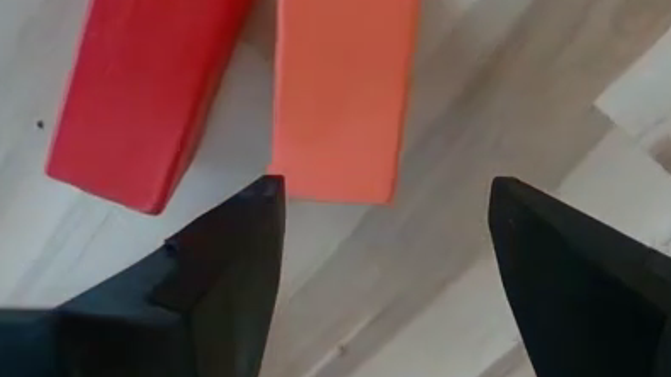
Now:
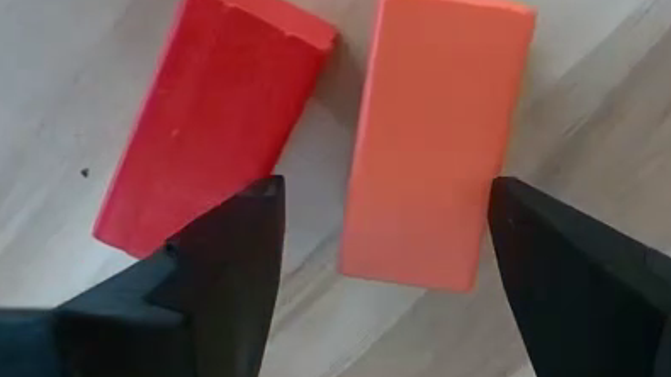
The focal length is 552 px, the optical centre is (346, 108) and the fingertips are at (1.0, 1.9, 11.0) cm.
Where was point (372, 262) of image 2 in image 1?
[302, 183]
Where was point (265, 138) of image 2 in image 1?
[194, 77]
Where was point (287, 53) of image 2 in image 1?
out of view
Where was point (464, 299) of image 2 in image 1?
[400, 218]
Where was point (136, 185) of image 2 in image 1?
[79, 125]
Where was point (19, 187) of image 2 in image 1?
out of view
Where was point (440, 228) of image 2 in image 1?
[357, 145]
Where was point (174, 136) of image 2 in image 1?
[109, 78]
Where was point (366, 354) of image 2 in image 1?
[315, 274]
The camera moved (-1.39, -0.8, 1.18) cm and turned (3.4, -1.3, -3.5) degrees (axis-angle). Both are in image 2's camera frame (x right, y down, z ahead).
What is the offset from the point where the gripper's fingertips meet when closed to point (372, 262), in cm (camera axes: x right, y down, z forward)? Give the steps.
In image 1: (302, 183)
Lens distortion: small
Corrected for the turn = (302, 183) rotated by (-3.4, 1.3, 3.5) degrees = (309, 214)
Shift in x = 309 - 372 = -63 px
Pixels from centre = 309 - 346 = -37 px
Depth = (focal length · move right - pixels from centre · move ahead) / shift = (552 · (-1.39) - (-37) · 1.18) / (-63) = (-767.28 - (-43.66)) / (-63) = -723.62 / (-63) = 11.5 cm
Right of the camera = (x - centre x) · depth / focal length = (372 - 346) · 11.5 / 552 = 0.5 cm
Down from the camera = (y - centre y) · depth / focal length = (262 - 108) · 11.5 / 552 = 3.2 cm
Offset = (right, down, depth) - fingertips = (0.5, 3.2, 11.5) - (1.0, 1.9, 11.0) = (-0.5, 1.3, 0.5) cm
Between the fingers? maybe
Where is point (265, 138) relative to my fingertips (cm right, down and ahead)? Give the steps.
In image 1: (194, 77)
Lens distortion: small
Corrected for the turn = (194, 77) rotated by (-3.4, 1.3, 3.5) degrees = (209, 101)
Shift in x = 209 - 265 = -56 px
Pixels from centre = 209 - 346 = -137 px
Depth = (focal length · move right - pixels from centre · move ahead) / shift = (552 · (-1.39) - (-137) · 1.18) / (-56) = (-767.28 - (-161.66)) / (-56) = -605.62 / (-56) = 10.8 cm
Right of the camera = (x - centre x) · depth / focal length = (265 - 346) · 10.8 / 552 = -1.6 cm
Down from the camera = (y - centre y) · depth / focal length = (138 - 108) · 10.8 / 552 = 0.6 cm
Offset = (right, down, depth) - fingertips = (-1.6, 0.6, 10.8) - (1.0, 1.9, 11.0) = (-2.6, -1.3, -0.2) cm
Between the fingers? maybe
